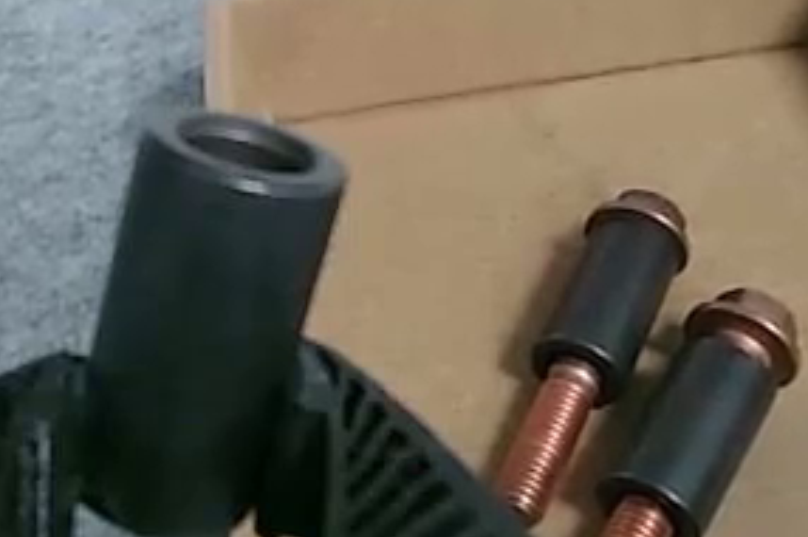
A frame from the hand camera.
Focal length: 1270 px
Ignore everything else; how wide is the upright black sleeve in centimeters? No need to be exact. Tell me briefly.
Answer: 2 centimetres wide.
distance from camera to the upright black sleeve in centimeters? No need to be exact. Answer in a sentence.
Answer: I'd say 11 centimetres.
Can u tell how long the upright black sleeve is
Give it in centimeters. No need to be exact. Tell me briefly.
Answer: 4 centimetres or so.
